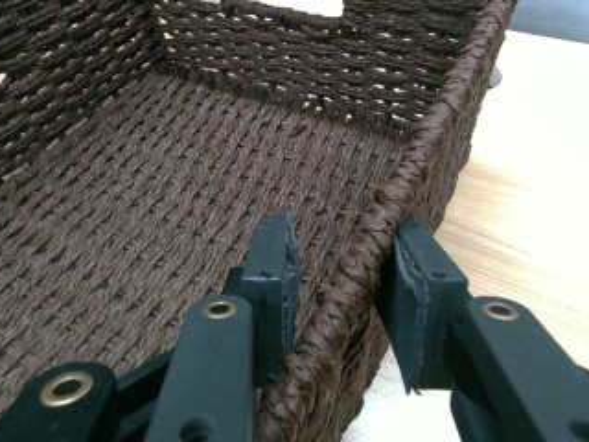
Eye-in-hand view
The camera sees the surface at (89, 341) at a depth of 186 mm.
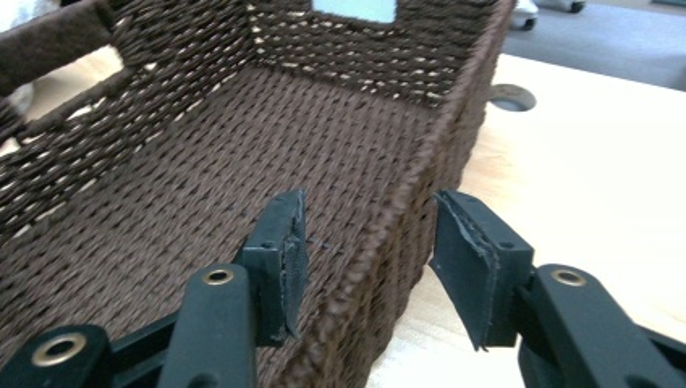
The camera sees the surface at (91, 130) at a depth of 263 mm.
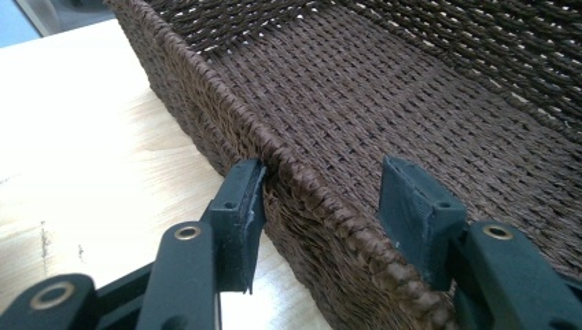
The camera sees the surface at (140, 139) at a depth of 253 mm.
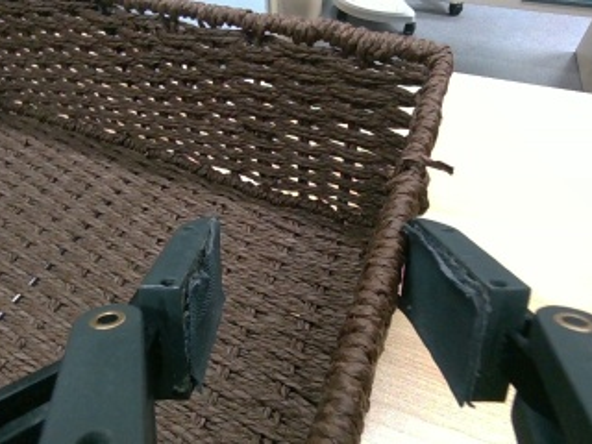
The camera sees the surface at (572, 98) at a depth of 368 mm.
